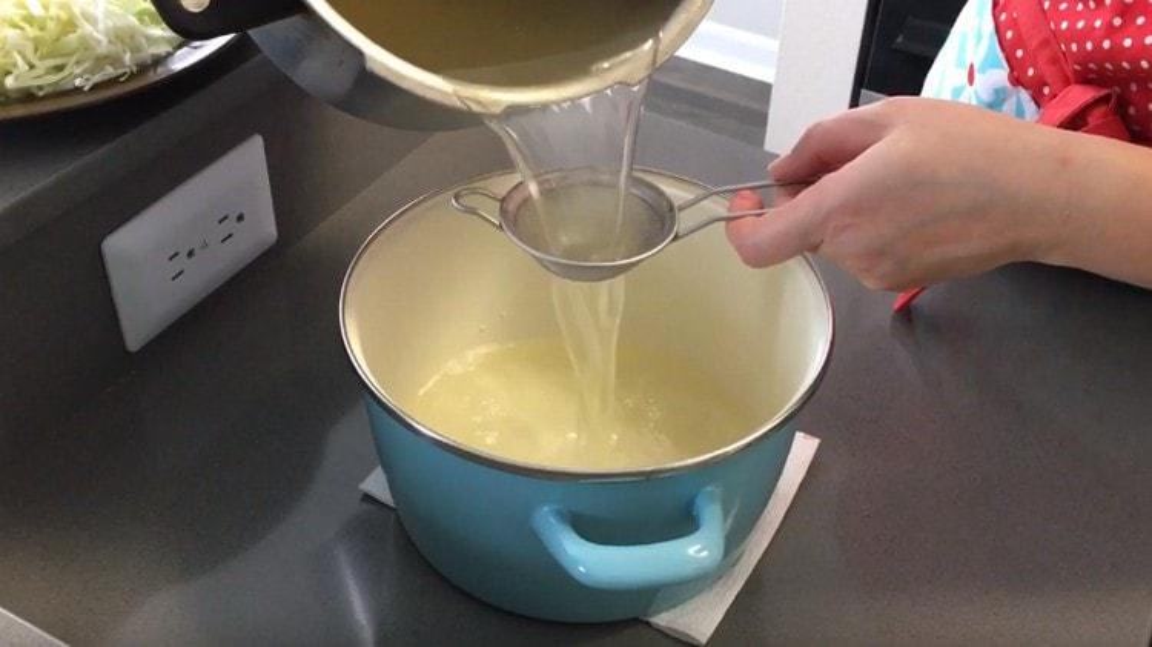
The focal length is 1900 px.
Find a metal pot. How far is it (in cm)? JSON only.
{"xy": [576, 509], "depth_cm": 79.4}
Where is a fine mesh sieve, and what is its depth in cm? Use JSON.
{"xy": [593, 218], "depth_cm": 94.1}
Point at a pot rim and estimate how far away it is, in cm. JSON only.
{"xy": [562, 471], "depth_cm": 77.7}
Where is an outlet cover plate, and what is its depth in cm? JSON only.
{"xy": [189, 242], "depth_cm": 96.8}
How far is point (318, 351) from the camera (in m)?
0.99
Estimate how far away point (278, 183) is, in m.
1.03
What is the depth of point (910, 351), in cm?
100.8
